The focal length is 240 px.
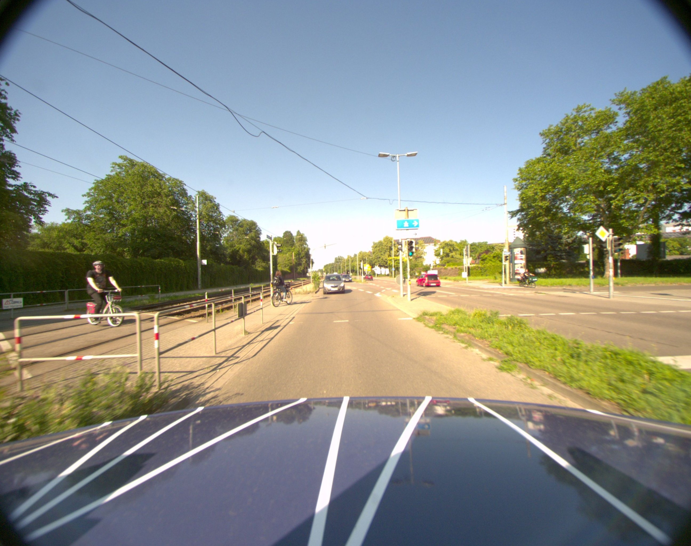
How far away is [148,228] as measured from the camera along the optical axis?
87.3 feet

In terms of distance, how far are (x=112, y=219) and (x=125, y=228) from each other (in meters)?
4.56

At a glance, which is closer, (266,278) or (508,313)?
(508,313)

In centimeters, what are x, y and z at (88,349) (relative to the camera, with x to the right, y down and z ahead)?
(-582, 166, 547)

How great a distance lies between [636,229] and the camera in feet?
78.7

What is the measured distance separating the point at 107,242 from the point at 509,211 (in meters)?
49.5

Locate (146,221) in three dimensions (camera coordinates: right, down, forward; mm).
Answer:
(-22543, -6115, 27258)

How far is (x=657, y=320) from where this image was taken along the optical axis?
24.8 ft

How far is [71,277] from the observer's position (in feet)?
47.3

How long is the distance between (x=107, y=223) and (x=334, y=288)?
32.1m

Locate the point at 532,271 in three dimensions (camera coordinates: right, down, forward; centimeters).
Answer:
(3221, -83, 4208)

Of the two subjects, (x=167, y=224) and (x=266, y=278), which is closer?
(x=167, y=224)

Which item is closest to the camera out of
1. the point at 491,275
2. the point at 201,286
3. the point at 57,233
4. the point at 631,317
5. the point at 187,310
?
the point at 631,317

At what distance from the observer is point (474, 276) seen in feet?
145

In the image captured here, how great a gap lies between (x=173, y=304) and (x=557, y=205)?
145 feet

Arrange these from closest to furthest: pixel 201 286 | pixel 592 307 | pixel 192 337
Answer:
pixel 192 337 → pixel 592 307 → pixel 201 286

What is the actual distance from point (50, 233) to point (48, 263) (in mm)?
64452

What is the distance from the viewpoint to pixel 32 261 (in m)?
12.6

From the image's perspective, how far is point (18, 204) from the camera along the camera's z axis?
1484cm

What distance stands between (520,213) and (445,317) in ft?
106

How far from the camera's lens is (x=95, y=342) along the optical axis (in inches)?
237

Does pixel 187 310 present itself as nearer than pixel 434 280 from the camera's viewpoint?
Yes

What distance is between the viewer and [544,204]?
2668cm
